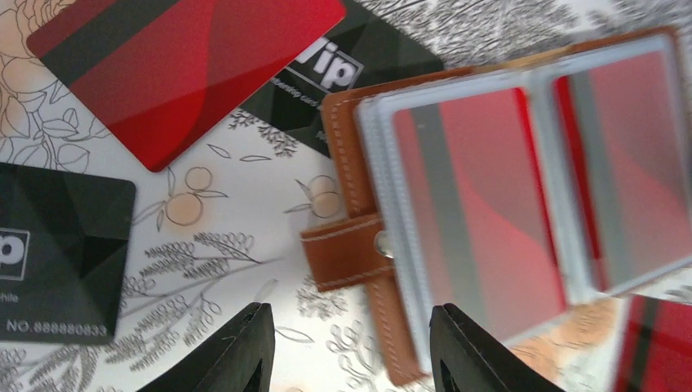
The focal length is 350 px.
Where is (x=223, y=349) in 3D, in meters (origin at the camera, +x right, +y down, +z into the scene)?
(-0.024, 0.030, 0.069)

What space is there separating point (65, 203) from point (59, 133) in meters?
0.022

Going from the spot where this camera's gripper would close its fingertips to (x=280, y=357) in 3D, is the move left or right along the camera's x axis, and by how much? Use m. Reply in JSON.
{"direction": "left", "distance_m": 0.026}

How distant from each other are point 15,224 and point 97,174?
27mm

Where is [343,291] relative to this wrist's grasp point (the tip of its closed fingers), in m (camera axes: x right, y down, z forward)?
(-0.003, 0.001, 0.033)

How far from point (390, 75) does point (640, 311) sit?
0.494 ft

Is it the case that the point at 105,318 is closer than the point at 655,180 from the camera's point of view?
Yes

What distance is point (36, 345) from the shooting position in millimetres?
109

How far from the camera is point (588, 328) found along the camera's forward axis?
150 mm

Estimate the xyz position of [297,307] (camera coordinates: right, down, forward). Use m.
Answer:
(-0.018, 0.040, 0.125)

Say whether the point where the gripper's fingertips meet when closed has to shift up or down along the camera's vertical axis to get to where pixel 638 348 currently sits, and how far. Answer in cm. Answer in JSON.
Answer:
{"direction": "down", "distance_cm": 3.3}

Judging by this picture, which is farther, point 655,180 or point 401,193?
point 655,180

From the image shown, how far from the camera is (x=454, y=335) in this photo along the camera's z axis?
0.237 feet

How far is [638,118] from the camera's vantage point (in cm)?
13.9

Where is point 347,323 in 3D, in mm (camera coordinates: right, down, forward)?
(0, 47, 129)

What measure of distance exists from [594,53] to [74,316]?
206 millimetres

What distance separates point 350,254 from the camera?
0.384 ft

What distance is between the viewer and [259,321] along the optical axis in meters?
0.082

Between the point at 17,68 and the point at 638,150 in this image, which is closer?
the point at 17,68

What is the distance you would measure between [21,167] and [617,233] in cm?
20.8

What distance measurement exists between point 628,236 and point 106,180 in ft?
0.626

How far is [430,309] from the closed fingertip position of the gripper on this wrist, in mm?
34

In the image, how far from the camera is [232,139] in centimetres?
11.8

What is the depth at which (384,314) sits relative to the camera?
120 mm

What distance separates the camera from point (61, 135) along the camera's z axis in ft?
0.355
